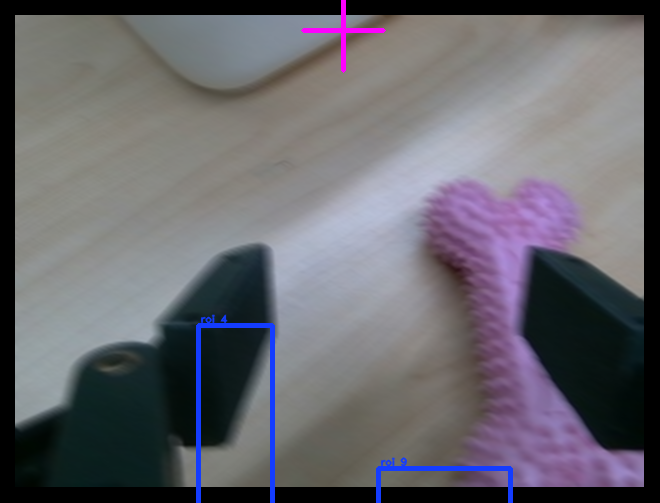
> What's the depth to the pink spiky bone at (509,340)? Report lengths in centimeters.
13.5 centimeters.
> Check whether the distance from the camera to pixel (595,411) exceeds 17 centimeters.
No.
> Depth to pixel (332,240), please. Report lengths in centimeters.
18.0 centimeters.
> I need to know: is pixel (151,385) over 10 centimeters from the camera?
No.
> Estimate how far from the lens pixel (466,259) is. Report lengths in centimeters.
15.5 centimeters.
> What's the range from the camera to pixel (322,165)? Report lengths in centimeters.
19.7 centimeters.
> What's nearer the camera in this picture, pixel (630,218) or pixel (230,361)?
Pixel (230,361).
